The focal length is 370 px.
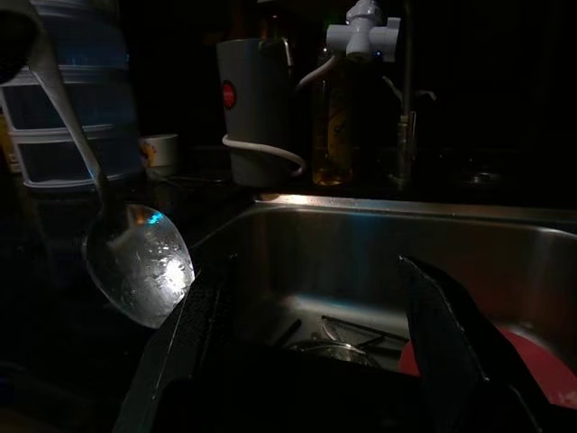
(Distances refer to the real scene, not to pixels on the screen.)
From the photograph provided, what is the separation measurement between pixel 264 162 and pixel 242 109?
0.092m

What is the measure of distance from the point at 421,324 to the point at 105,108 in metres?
0.738

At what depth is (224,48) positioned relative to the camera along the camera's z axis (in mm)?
577

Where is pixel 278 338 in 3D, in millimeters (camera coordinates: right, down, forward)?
(-15, 205, 578)

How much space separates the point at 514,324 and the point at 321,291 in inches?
11.32

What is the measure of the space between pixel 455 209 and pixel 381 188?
0.385 ft

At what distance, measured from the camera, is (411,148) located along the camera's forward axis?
0.544 metres

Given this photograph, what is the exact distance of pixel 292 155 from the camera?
0.595m

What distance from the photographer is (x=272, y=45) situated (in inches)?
21.52

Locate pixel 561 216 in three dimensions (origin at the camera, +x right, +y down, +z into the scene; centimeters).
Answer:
(36.4, 1.1, 48.7)

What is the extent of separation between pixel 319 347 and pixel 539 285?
0.301 metres

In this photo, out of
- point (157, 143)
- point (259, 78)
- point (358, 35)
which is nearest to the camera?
point (358, 35)

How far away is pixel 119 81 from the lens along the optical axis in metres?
0.711

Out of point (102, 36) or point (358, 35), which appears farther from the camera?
point (102, 36)

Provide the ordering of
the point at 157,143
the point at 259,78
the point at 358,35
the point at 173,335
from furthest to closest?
the point at 157,143, the point at 259,78, the point at 358,35, the point at 173,335

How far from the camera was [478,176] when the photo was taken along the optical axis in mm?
566

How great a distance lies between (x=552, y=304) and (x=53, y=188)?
2.644ft

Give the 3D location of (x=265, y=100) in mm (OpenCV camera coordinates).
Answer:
(-36, -171, 583)

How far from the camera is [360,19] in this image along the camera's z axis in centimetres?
40.6

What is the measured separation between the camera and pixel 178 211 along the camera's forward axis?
527 mm

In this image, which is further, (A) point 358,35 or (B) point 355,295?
(B) point 355,295

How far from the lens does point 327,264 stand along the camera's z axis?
0.613 metres

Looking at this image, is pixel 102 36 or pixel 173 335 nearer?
pixel 173 335
